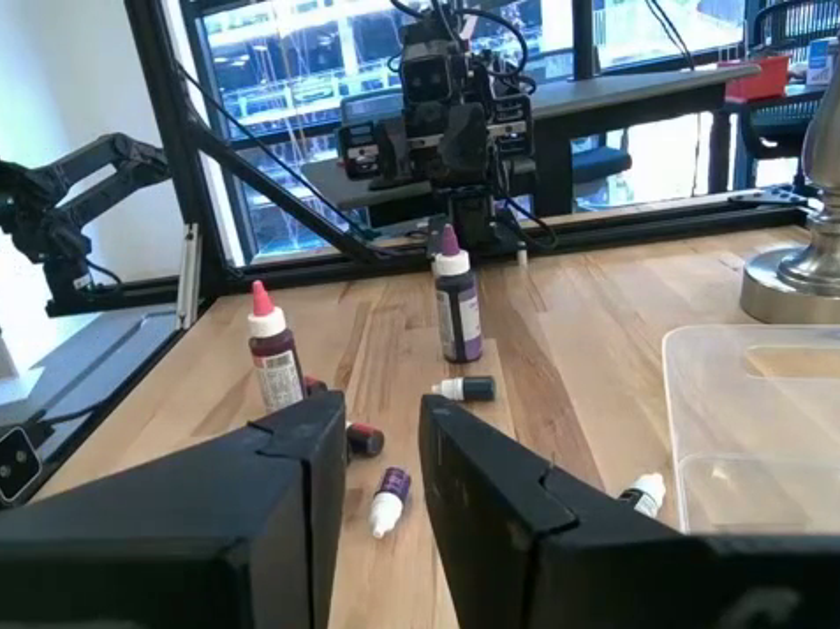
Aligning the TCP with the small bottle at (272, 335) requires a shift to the left.
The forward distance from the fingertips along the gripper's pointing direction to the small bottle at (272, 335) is 29.6 cm.
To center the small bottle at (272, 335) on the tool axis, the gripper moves 5.9 cm left and 10.3 cm down.
